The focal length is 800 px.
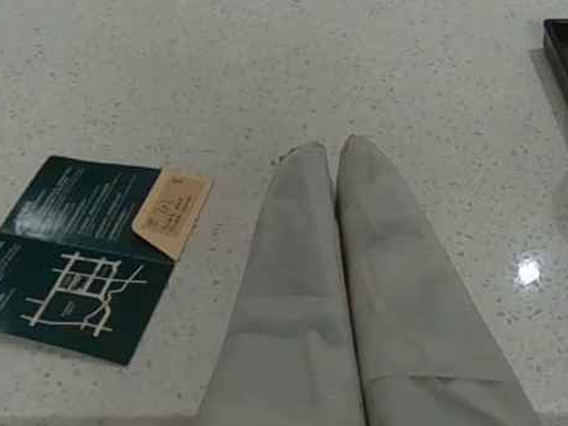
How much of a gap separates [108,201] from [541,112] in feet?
0.868

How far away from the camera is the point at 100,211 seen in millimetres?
413

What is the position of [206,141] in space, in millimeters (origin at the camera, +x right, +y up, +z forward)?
(-46, 42, 461)

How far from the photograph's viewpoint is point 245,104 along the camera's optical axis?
48.9 cm

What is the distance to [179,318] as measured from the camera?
1.195 feet

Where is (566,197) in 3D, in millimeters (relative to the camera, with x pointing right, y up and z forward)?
(150, 8, 430)

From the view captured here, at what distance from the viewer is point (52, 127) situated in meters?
0.467

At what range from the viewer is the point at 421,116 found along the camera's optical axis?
1.587ft

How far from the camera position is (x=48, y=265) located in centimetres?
38.3

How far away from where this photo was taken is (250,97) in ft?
1.628

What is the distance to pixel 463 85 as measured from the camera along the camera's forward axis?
0.508 m

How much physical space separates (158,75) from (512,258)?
0.821 ft

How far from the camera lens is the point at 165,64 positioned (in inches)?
20.48

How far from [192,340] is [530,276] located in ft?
0.545

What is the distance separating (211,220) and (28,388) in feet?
0.412

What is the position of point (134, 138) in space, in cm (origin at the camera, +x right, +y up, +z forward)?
(-8.8, 4.3, 46.1)

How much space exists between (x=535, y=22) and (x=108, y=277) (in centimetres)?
35.7
